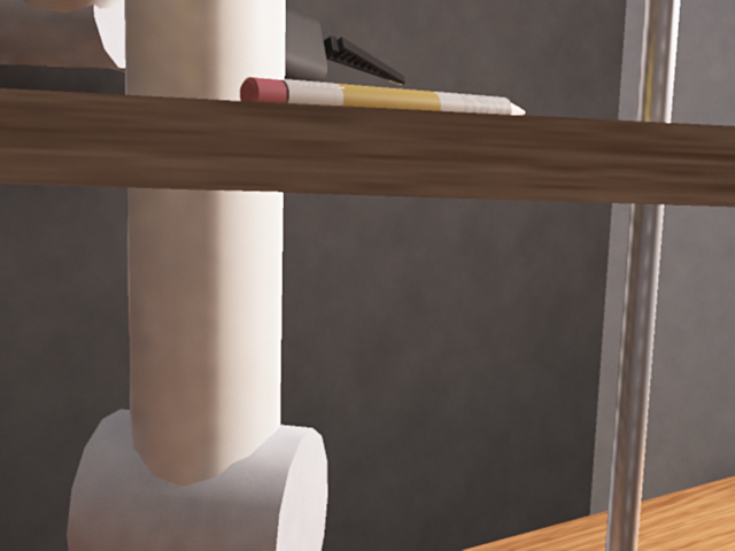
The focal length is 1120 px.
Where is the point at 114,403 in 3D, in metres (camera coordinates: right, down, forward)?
(-0.213, 0.107, 0.941)

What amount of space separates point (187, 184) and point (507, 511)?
3.685ft

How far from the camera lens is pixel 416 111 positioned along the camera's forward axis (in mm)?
209

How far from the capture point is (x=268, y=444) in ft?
1.75

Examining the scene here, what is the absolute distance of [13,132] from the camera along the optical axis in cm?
19.3

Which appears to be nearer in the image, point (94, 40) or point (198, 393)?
point (198, 393)

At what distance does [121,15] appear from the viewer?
2.166 feet

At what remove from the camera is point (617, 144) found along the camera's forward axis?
0.721 ft

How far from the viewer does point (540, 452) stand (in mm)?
1295

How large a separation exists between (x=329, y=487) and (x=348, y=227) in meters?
0.26

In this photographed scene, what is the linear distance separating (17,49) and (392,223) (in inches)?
20.21

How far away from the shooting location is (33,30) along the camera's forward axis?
64.3 cm

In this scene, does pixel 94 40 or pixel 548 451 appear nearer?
pixel 94 40

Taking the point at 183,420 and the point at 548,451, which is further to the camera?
the point at 548,451

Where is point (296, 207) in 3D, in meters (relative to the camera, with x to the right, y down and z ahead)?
(-0.065, -0.063, 1.035)

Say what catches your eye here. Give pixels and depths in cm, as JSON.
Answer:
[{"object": "pen", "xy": [369, 96], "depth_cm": 30.6}]

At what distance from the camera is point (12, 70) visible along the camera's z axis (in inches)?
33.53

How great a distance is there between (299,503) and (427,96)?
27.8 cm
